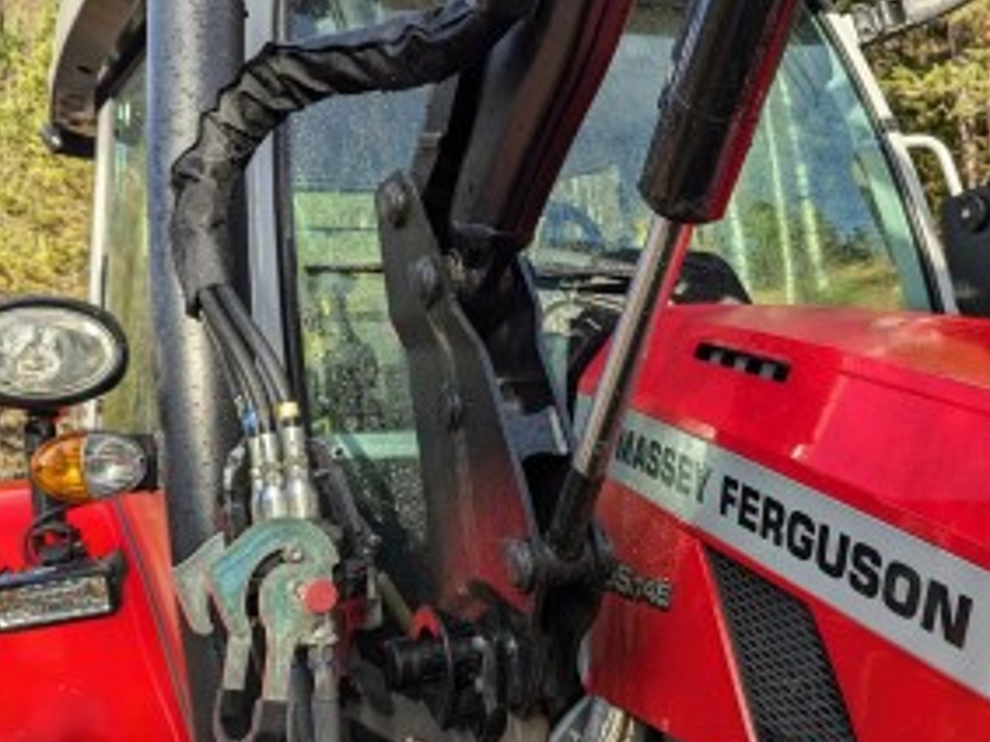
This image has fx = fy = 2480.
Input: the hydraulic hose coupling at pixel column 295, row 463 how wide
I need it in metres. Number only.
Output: 0.04
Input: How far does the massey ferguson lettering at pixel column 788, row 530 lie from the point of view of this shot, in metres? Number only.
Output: 3.29
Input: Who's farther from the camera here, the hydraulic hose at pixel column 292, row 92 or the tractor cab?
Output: tractor cab
